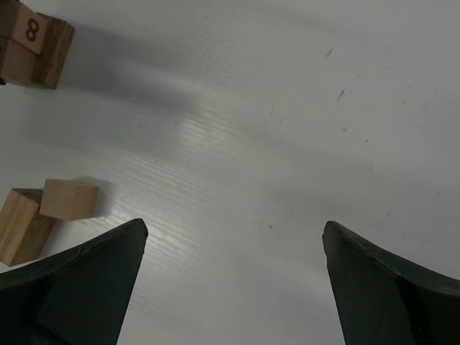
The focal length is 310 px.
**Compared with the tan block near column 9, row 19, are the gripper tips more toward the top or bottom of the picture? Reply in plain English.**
The gripper tips are nearer the bottom of the picture than the tan block near column 9, row 19.

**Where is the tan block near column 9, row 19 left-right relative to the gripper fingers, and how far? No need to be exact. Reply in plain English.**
My estimate is 177 mm left.

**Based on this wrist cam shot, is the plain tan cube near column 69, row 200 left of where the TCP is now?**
Yes.

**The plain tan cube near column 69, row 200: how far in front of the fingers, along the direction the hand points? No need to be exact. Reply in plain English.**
Around 70 mm to go.

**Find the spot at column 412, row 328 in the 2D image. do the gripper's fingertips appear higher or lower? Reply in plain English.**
In the 2D image, the gripper's fingertips appear higher than the spot at column 412, row 328.

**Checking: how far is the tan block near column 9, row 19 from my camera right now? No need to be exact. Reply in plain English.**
I'd say 239 mm.

